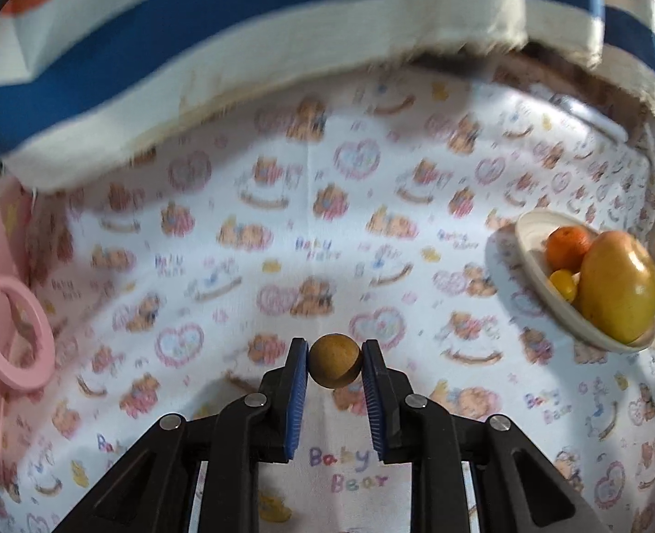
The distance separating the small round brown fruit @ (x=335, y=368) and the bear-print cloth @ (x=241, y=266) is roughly 14 cm.
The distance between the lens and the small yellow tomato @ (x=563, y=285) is 16 cm.
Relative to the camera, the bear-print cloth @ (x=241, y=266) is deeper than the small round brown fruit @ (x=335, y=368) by 12 cm.
